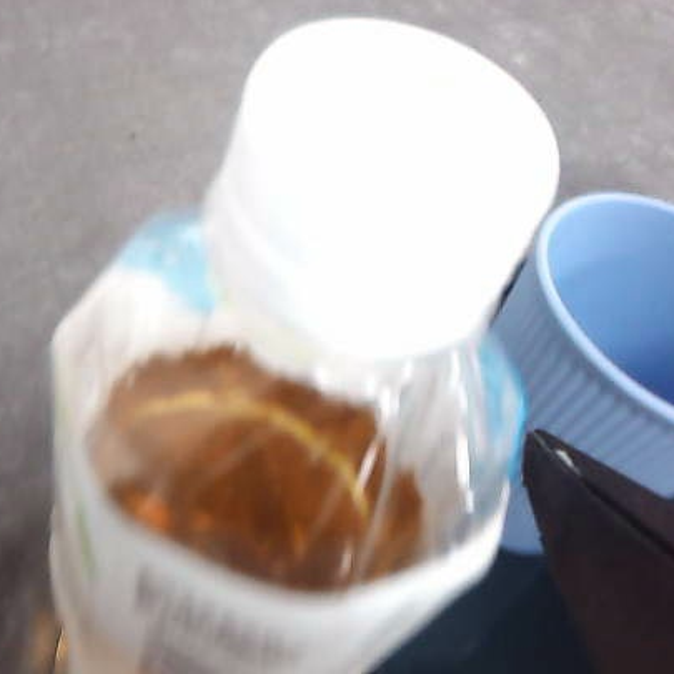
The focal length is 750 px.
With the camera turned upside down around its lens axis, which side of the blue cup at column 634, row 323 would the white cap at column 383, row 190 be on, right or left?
Right.
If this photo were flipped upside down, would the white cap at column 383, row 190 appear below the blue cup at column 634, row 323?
Yes.
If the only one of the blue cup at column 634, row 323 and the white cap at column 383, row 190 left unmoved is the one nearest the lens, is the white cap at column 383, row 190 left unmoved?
Yes.
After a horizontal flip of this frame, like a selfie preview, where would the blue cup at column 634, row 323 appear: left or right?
Left.
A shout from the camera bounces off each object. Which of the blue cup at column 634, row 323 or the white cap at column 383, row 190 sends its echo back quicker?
The white cap.
